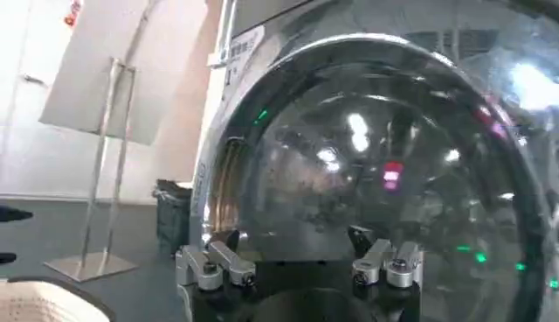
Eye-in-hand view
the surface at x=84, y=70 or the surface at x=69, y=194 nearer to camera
The surface at x=84, y=70.

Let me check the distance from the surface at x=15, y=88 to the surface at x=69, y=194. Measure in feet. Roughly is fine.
4 feet.

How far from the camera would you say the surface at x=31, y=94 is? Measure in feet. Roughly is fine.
9 feet.

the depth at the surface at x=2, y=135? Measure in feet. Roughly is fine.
9 feet.

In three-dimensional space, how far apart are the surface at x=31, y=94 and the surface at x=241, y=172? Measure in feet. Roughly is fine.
11 feet.

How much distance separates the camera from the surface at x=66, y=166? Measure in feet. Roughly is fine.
10 feet.

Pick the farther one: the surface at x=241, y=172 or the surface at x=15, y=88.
The surface at x=15, y=88.

